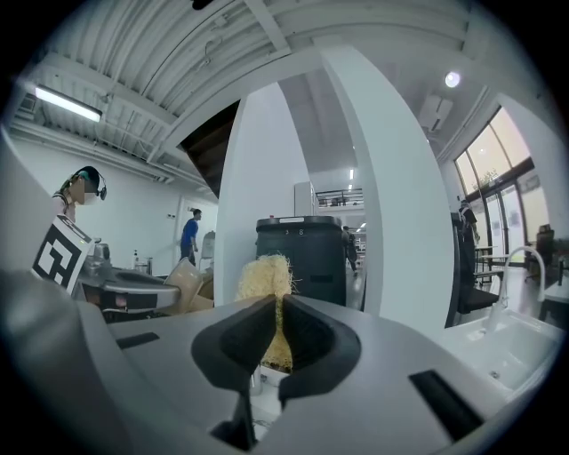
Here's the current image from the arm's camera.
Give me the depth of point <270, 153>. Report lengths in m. 1.36 m.
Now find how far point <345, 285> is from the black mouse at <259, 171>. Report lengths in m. This image doesn't seem to have a black mouse in it.
